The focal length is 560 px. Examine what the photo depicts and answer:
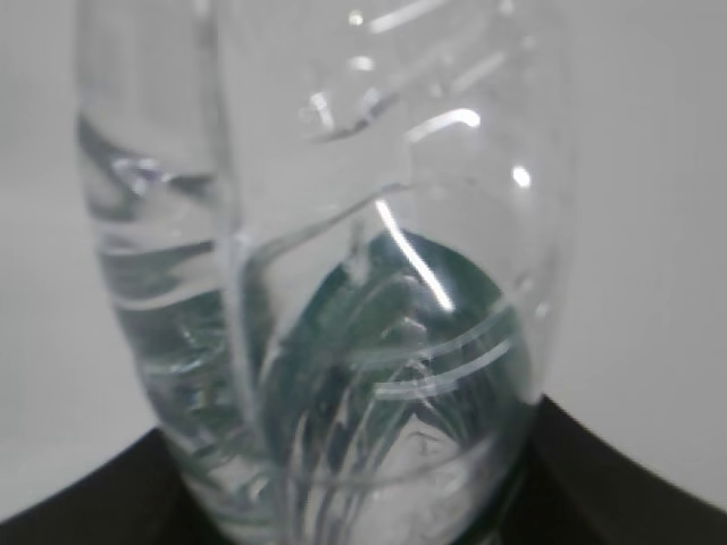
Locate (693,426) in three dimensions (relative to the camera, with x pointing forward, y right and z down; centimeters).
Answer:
(40.1, 23.4, 12.5)

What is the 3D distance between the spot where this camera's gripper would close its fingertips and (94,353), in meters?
0.227

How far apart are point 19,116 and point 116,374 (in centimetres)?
14.4

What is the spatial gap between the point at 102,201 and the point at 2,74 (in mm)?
73

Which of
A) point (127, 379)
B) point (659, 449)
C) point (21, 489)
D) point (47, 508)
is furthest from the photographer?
point (659, 449)

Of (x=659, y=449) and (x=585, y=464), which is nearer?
(x=585, y=464)

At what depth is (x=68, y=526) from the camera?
0.061 meters

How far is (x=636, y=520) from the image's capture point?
0.202 ft

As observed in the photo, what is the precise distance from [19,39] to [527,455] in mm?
274

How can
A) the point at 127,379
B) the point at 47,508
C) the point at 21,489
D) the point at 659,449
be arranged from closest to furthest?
the point at 47,508
the point at 21,489
the point at 127,379
the point at 659,449

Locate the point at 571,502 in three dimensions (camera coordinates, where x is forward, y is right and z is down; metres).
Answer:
(0.066, 0.024, 0.030)

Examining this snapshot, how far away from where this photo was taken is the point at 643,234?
1.273ft

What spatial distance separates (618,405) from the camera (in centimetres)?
39.1

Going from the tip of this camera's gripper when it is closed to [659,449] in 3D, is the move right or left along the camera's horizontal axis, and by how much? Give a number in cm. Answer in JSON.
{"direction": "right", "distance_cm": 20.8}

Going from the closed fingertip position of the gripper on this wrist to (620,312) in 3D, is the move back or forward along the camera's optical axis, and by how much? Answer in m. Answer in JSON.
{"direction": "forward", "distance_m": 0.266}

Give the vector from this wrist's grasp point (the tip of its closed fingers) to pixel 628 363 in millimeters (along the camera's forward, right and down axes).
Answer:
(269, 183, 52)

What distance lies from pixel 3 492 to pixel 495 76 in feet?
1.133

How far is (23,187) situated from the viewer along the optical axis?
0.252 m

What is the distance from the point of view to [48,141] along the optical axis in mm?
266

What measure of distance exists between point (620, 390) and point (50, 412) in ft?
1.149

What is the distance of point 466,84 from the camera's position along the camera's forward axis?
1.175 feet

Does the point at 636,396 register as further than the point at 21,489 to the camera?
Yes

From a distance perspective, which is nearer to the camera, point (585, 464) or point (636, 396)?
point (585, 464)

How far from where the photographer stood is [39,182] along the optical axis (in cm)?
26.1

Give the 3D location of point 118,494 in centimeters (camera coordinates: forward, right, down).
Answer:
(6.8, -3.0, 3.0)

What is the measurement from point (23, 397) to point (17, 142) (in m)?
0.115

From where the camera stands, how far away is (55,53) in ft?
0.879
